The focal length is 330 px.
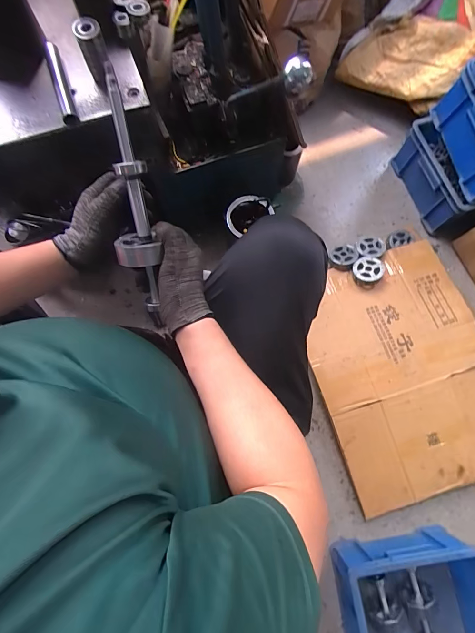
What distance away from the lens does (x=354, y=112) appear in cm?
108.7

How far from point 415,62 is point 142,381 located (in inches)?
50.06

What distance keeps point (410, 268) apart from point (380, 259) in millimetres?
94

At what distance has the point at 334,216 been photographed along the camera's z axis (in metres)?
1.004

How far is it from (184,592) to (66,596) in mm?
54

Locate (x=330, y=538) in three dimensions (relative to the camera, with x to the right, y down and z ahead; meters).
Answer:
(0.231, 0.553, 0.817)

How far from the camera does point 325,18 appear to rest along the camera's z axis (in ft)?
2.907

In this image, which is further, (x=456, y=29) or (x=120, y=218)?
(x=456, y=29)

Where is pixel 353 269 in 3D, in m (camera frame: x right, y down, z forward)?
(0.319, -0.130, 0.900)

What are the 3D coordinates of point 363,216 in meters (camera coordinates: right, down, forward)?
(0.389, -0.309, 1.011)

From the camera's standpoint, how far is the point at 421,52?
1012 millimetres

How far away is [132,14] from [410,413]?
99.9 cm

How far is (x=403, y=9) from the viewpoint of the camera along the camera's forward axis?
1.027m

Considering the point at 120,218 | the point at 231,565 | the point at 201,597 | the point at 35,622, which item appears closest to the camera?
the point at 35,622

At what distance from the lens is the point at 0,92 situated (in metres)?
0.545

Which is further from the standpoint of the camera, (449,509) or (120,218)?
(449,509)

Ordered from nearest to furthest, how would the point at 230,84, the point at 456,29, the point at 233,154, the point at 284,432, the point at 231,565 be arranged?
the point at 231,565
the point at 284,432
the point at 230,84
the point at 233,154
the point at 456,29

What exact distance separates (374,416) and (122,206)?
733 mm

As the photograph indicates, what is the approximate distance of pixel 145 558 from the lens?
0.168 metres

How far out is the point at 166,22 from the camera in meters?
0.584

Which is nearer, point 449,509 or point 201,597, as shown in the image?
point 201,597

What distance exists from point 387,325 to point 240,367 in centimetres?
61.4

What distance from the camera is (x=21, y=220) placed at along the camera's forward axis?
2.788 ft
